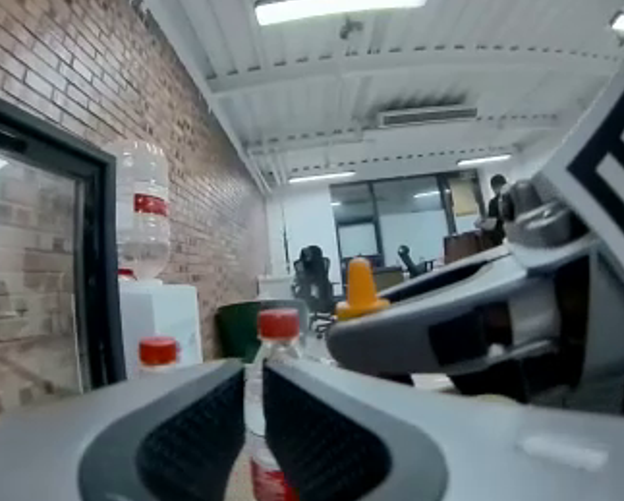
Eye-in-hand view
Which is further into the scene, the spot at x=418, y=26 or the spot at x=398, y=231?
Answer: The spot at x=398, y=231.
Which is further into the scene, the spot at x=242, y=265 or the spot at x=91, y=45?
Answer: The spot at x=242, y=265.
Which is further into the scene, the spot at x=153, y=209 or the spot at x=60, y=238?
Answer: The spot at x=153, y=209.
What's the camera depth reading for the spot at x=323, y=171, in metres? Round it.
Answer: 4.4 metres.
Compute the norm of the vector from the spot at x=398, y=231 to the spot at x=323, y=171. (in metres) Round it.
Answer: 1.5 metres.
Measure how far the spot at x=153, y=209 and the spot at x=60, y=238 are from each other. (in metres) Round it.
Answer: 0.5 metres.
